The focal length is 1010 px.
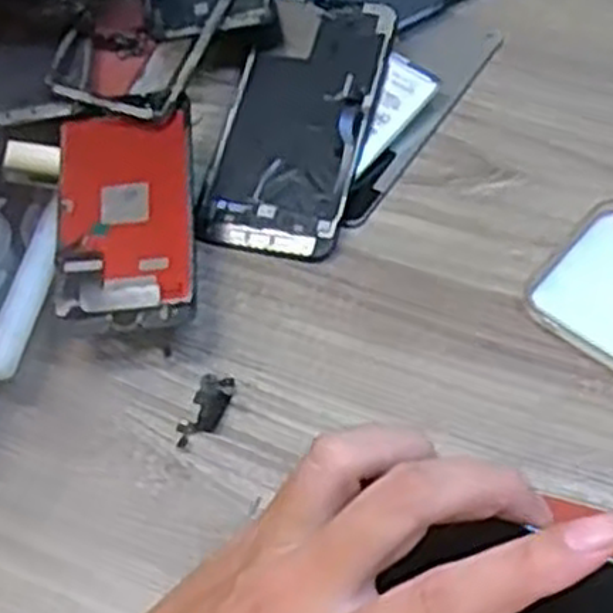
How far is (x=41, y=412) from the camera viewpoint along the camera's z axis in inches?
18.07

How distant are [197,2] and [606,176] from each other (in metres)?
0.23

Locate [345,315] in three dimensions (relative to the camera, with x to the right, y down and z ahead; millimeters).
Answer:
(18, 4, 475)

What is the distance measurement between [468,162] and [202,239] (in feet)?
0.46

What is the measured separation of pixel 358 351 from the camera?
1.524 ft

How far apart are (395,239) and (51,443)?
0.615ft

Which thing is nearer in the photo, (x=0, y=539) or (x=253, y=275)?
(x=0, y=539)

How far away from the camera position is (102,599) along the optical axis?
1.367 ft

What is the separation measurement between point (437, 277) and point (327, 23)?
0.16m

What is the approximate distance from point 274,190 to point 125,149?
74 mm

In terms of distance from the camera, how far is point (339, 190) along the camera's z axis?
500 millimetres

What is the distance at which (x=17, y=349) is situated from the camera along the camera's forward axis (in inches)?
17.63

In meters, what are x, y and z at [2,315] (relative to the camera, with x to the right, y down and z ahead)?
(-0.134, 0.004, 0.453)

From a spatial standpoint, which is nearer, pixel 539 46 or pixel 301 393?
pixel 301 393

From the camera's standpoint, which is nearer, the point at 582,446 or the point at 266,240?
the point at 582,446

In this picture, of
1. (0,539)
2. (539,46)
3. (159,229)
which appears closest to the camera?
(0,539)

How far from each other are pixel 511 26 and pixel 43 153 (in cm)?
26.2

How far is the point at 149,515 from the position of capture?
42.8 centimetres

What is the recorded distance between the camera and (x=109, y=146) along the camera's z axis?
0.49 m

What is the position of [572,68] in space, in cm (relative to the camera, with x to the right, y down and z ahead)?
(14.4, -12.9, 54.4)

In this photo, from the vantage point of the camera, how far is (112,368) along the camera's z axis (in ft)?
1.53

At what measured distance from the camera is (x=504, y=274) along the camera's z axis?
1.561ft

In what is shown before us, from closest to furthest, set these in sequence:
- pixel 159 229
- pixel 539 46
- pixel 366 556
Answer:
pixel 366 556 → pixel 159 229 → pixel 539 46
